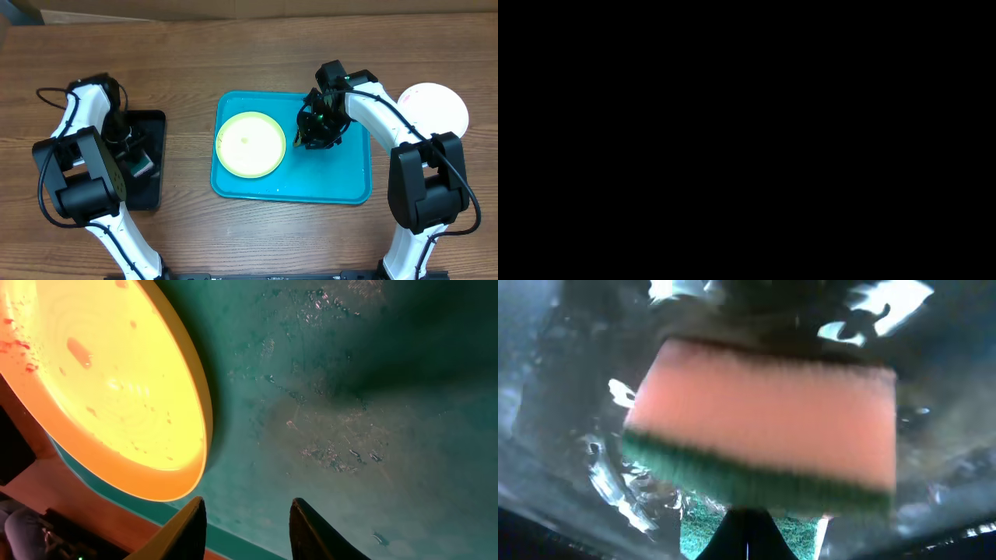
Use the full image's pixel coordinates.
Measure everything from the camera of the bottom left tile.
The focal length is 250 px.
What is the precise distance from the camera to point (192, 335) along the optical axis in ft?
0.419

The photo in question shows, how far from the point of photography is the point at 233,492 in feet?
0.598

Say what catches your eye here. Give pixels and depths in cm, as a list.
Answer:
- wet tray floor (351, 396): 10.8 cm

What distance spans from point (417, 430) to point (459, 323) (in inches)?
1.65

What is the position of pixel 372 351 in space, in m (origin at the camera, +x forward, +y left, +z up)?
(0.096, -0.048, 0.026)

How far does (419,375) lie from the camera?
0.304ft

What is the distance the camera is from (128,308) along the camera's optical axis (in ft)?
0.439

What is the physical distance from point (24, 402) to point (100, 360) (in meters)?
0.102

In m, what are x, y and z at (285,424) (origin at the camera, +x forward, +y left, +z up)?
(0.131, -0.020, -0.003)

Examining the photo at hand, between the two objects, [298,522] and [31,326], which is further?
[31,326]

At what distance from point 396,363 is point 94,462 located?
0.237 m

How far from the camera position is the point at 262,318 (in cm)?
10.8

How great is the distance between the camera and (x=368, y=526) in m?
0.142

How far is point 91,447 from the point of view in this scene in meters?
0.225

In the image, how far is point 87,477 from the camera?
0.256 meters

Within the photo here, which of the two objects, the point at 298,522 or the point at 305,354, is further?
the point at 305,354

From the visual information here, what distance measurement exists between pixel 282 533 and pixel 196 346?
141 mm

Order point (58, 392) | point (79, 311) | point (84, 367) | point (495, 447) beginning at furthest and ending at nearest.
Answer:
point (58, 392) > point (84, 367) > point (79, 311) > point (495, 447)
